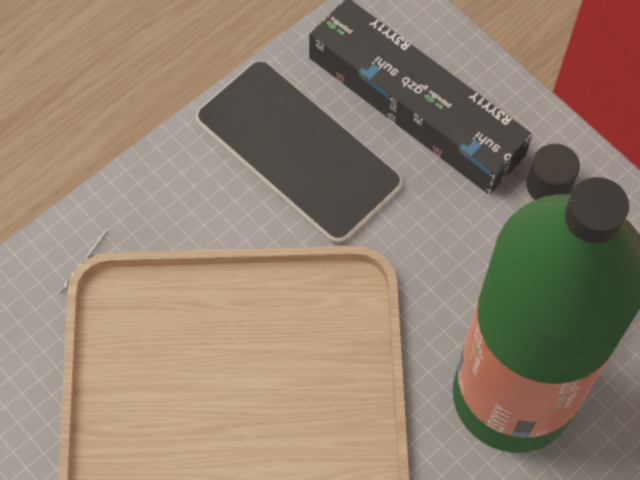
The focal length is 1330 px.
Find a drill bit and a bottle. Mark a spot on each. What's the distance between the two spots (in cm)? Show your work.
Drill bit: pixel (87, 256), depth: about 99.2 cm
Bottle: pixel (548, 315), depth: about 71.8 cm
Difference in the image plane: about 29.8 cm
Depth difference = 99.2 - 71.8 = 27.4 cm
Total distance = sqrt(difference in the image plane^2 + depth difference^2) = sqrt(29.8^2 + 27.4^2) = 40.5 cm
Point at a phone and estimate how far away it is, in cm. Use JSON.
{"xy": [299, 151], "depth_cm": 102.4}
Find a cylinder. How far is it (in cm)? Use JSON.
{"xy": [552, 171], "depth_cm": 98.5}
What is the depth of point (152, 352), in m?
0.962
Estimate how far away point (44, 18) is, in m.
2.028
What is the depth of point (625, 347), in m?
0.969
